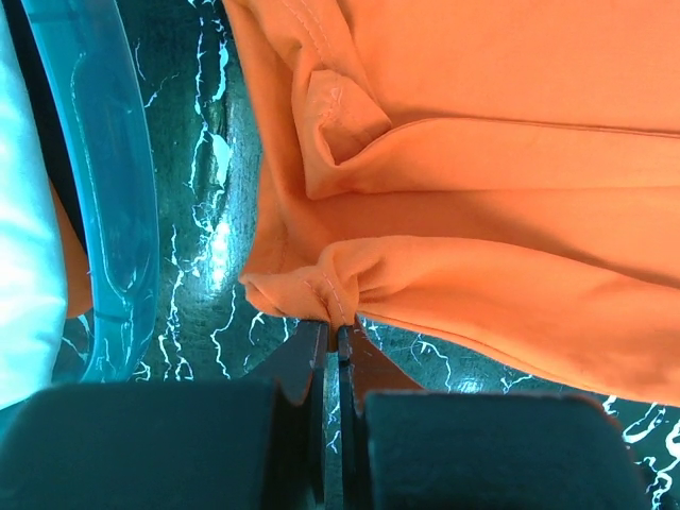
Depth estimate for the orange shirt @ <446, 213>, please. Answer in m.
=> The camera is separated from the orange shirt @ <446, 213> by 0.220 m.
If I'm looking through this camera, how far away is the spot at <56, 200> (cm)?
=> Seen from the camera, the spot at <56, 200> lies at a depth of 20.6 cm.
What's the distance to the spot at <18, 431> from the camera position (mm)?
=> The camera is separated from the spot at <18, 431> by 32 mm.
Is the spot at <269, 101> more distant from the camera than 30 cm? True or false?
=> false
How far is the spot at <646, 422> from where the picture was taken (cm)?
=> In camera coordinates, the spot at <646, 422> has a depth of 31.6 cm.
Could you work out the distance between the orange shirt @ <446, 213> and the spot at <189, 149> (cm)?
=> The vector from the orange shirt @ <446, 213> to the spot at <189, 149> has a length of 13.8 cm.
